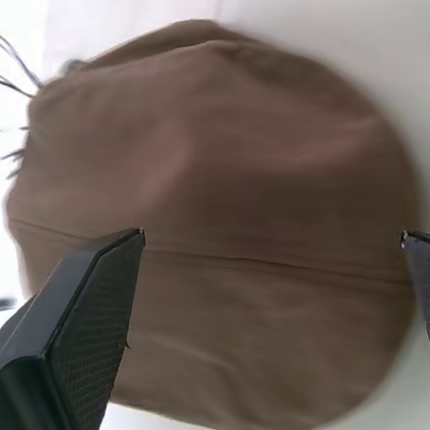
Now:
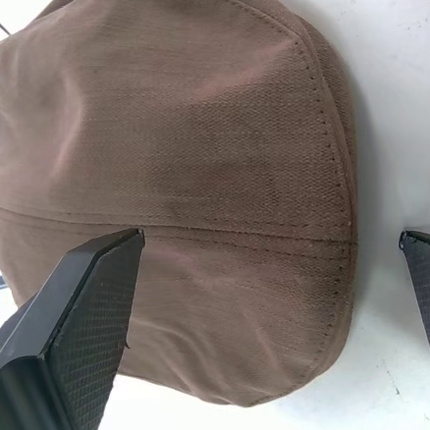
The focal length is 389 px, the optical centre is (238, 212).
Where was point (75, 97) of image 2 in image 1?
[176, 137]
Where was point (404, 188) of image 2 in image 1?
out of view
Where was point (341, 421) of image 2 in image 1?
out of view
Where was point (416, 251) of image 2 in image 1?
on the gripper
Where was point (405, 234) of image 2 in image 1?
on the gripper
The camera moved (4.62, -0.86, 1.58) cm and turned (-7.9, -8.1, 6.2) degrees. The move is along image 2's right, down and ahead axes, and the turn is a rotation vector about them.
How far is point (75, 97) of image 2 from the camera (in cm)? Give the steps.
In image 1: (176, 137)
Lens distortion: small
Without the rotation = (176, 137) rotated by (7.9, 8.1, -6.2) degrees = (219, 85)
Disparity in x = 219 - 75 = 144 px
Pixels from centre = 219 - 238 = -19 px
Depth = (focal length × move right - pixels from centre × move ahead) / disparity = (389 × 4.62 - (-19) × 1.58) / 144 = (1797.18 - (-30.02)) / 144 = 1827.2 / 144 = 12.7 cm
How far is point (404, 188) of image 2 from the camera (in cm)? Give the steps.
In image 1: out of view, so can't triangulate
Depth by eye ≈ 10.1 cm
